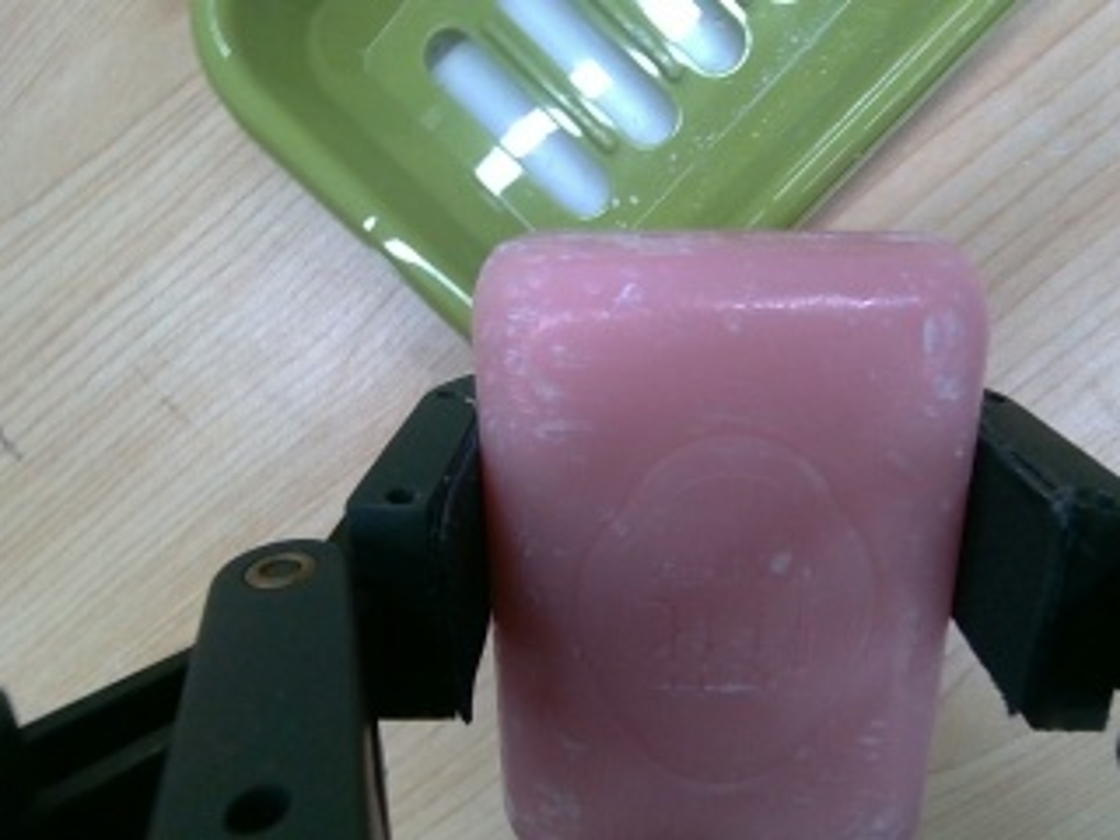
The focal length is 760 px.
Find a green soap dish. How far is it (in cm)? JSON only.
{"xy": [481, 120], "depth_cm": 13.9}
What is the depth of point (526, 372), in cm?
6.9
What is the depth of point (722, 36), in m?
0.135
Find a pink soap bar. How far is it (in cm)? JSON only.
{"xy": [729, 376], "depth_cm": 6.8}
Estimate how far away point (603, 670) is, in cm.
7.6
